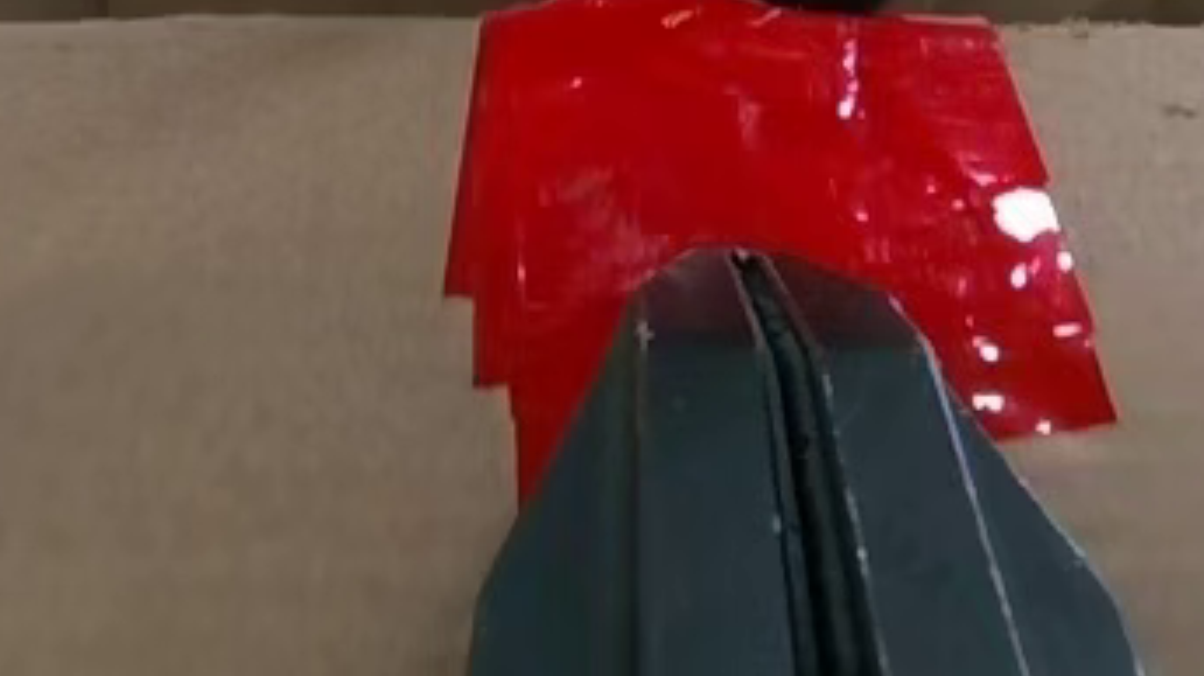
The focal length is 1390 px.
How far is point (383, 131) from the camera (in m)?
0.12
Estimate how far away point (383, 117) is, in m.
0.12
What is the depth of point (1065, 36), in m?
0.13
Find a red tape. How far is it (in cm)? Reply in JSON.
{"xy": [652, 120], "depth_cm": 11.6}
